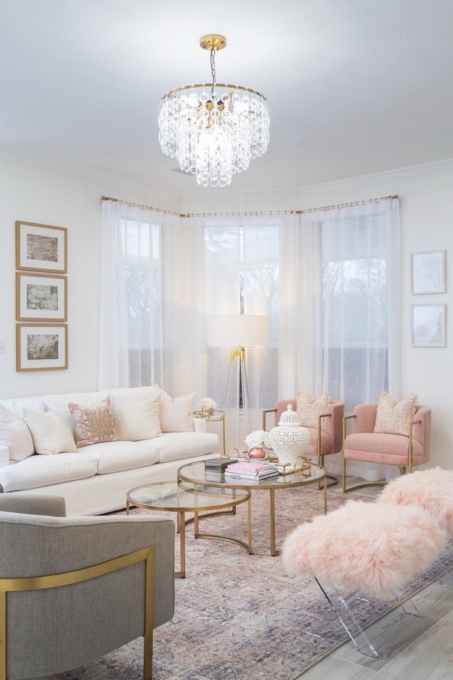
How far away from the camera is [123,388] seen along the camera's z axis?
564 cm

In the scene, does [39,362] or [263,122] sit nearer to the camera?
[263,122]

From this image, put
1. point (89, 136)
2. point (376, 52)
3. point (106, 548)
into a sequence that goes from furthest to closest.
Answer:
point (89, 136), point (376, 52), point (106, 548)

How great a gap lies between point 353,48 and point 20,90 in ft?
6.80

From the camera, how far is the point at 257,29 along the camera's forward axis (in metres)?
3.20

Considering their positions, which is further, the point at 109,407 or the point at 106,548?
the point at 109,407

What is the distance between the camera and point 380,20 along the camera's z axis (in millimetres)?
3090

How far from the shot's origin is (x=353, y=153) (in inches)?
209

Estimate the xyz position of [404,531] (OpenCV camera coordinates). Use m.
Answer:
(0.76, 0.82, 2.64)

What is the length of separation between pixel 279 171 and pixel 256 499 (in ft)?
9.94

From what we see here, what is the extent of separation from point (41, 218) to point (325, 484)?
3.26 m

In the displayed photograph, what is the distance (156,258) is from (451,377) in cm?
304

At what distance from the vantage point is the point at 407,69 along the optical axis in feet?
12.0

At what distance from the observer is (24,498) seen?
8.64ft

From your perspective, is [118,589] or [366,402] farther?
[366,402]

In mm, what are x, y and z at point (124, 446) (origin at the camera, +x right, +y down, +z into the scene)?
(-804, 838, 4852)

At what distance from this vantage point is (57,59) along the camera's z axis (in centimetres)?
349

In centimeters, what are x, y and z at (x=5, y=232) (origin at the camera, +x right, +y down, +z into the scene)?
(-182, -88, 508)

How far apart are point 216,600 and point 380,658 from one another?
2.96 feet

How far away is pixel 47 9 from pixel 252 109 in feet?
3.86

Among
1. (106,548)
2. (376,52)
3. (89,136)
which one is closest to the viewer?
(106,548)

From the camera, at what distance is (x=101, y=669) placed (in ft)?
7.98

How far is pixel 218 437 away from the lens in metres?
5.65
